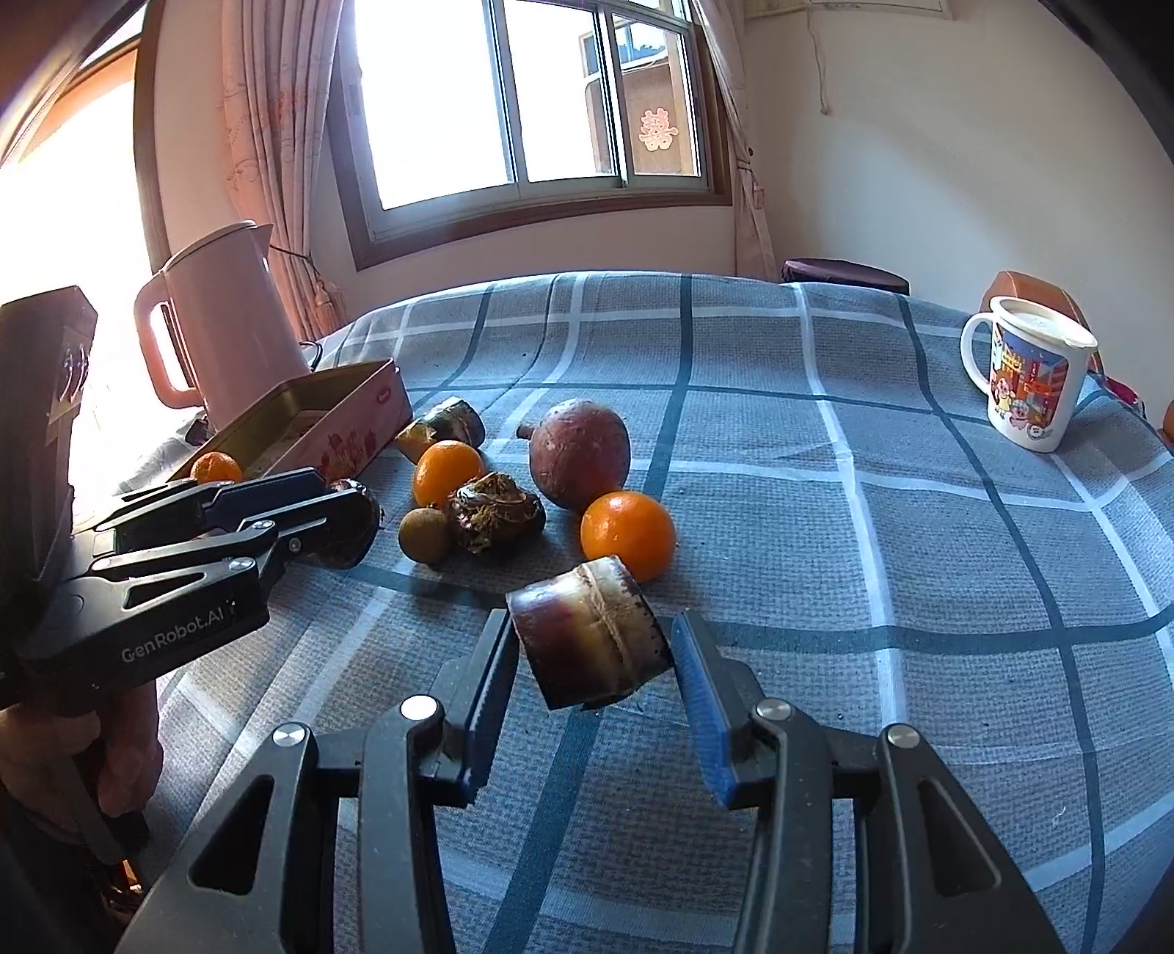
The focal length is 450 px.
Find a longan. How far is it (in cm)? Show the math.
Location: (424, 535)
Edge pixels: (419, 563), (435, 509)
Span in pixels = √((435 - 419)² + (563 - 509)²) = 56 px
True span ≈ 2.6 cm
Distance = focal length × true span / span in pixels = 450 × 2.6 / 56 = 20.9 cm
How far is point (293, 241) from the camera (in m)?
0.760
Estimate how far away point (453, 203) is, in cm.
113.3
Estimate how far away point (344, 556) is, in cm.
16.5
